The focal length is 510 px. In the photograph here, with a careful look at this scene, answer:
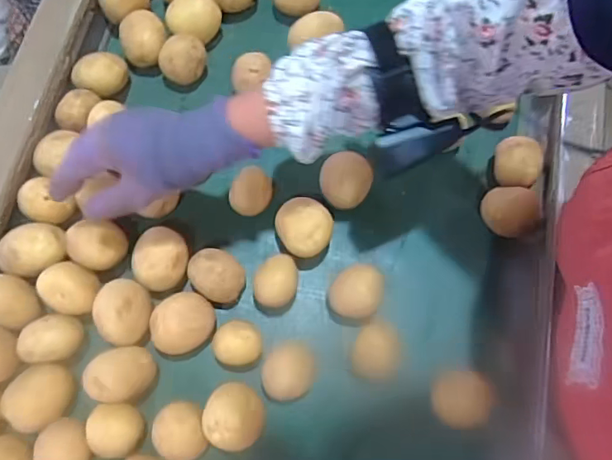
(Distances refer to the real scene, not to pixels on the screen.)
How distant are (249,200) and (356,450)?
0.255 m

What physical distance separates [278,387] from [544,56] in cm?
32.2

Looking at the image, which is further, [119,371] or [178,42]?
[178,42]

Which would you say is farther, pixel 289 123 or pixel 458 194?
pixel 458 194

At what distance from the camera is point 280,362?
1.470 feet

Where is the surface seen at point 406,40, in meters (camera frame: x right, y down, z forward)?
(0.070, -0.132, 0.357)

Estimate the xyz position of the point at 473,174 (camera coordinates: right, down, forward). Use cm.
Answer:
(17.0, -5.6, 52.1)

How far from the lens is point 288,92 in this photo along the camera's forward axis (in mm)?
365

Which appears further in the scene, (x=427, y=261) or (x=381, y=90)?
(x=427, y=261)

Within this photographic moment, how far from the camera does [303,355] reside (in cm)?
45.5

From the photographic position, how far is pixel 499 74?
1.134 ft

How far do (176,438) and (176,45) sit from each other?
1.265ft

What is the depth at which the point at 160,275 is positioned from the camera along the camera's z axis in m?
0.464

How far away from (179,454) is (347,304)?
0.189 metres

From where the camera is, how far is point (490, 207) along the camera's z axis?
0.509 m

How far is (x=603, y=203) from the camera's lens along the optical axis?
11.34 inches

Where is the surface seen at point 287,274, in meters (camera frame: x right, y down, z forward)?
(-0.018, 0.042, 0.485)

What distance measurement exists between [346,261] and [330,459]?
0.613 ft

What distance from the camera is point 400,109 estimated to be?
0.381 m

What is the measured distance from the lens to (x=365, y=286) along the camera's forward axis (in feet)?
1.536

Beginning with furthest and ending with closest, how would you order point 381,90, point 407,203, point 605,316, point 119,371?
point 407,203 > point 119,371 > point 381,90 > point 605,316

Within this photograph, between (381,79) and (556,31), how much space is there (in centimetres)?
11.7

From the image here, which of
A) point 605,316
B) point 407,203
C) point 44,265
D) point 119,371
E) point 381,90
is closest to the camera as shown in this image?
point 605,316
